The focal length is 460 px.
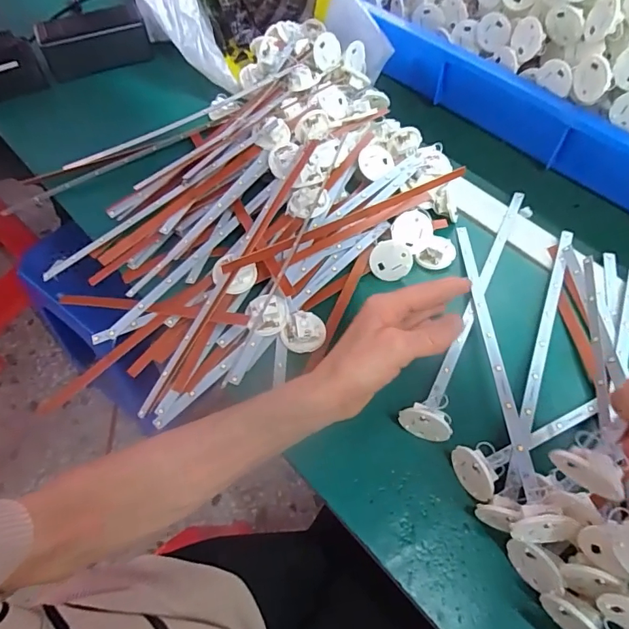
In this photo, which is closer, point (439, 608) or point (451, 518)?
point (439, 608)

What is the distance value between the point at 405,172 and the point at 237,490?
0.850m

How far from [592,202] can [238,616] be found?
0.534m

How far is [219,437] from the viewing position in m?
0.315

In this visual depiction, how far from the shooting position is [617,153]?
0.444m

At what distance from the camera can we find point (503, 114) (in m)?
0.517

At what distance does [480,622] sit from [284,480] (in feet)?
2.644

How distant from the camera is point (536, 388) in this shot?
0.366 metres

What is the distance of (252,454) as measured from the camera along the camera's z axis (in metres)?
0.324

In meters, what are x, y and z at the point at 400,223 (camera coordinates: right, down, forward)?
(0.080, -0.085, 0.429)

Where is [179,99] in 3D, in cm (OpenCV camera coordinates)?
(-17.3, -27.5, 58.7)

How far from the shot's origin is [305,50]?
1.789ft

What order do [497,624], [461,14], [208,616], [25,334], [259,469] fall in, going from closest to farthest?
[497,624] < [208,616] < [461,14] < [259,469] < [25,334]

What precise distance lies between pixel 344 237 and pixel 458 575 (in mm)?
288

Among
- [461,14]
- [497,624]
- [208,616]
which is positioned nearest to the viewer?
[497,624]

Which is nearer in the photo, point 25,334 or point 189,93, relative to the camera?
point 189,93

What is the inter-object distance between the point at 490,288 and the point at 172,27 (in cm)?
50.8

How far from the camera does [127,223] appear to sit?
45.3cm

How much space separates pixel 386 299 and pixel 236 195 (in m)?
0.200

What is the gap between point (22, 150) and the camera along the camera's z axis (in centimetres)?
60.7

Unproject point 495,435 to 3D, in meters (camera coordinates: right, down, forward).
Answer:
(0.152, 0.101, 0.385)

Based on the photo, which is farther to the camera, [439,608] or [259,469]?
[259,469]

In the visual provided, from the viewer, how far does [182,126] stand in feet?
1.693
